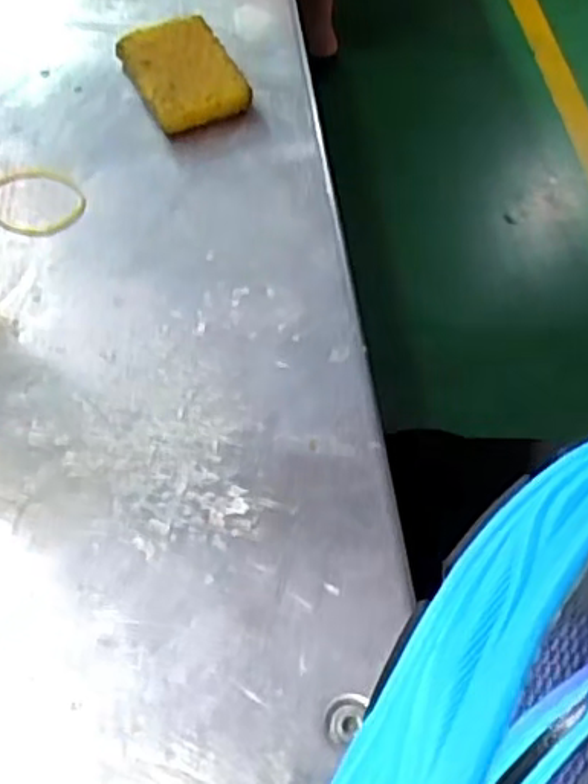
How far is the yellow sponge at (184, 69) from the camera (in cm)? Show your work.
Opposite edges: (155, 23), (218, 123)
Physical span ≈ 5.3 cm
Span in the image = √((218 − 155)² + (123 − 23)²) = 118 px
Focal length ≈ 870 px
Distance from the camera = focal length × physical span ÷ span in the image = 870 × 5.3 ÷ 118 = 39.1 cm
